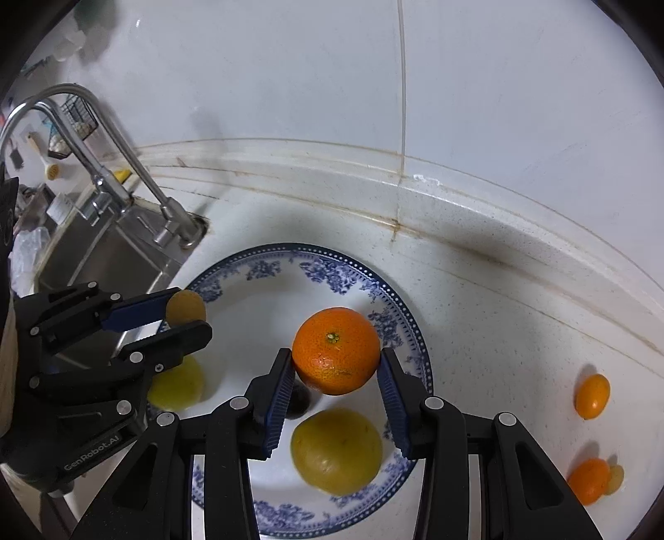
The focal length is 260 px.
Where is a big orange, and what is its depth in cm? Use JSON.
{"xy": [335, 345], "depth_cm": 10.3}
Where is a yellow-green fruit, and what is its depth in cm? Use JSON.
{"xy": [335, 447], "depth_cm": 10.1}
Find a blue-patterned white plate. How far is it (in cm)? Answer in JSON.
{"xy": [259, 295], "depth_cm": 19.4}
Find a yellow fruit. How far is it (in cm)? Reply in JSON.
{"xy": [185, 306], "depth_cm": 13.1}
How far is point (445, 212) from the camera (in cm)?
17.6
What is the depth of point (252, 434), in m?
0.068
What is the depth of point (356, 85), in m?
0.132
